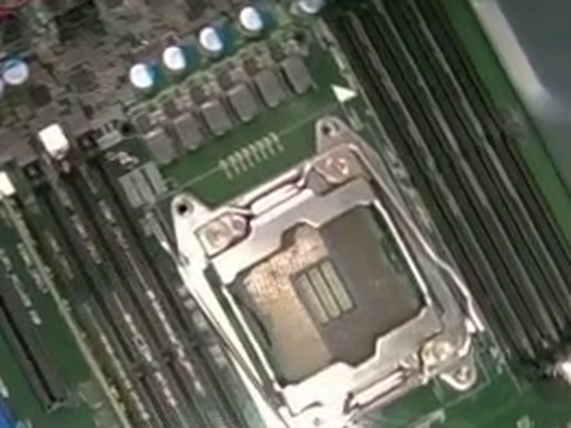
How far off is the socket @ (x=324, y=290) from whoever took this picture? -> 29.7cm
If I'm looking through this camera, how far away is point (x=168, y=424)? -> 28.2cm
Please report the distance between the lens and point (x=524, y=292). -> 31.1cm
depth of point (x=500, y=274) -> 30.8cm
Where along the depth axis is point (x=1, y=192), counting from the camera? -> 24.8cm
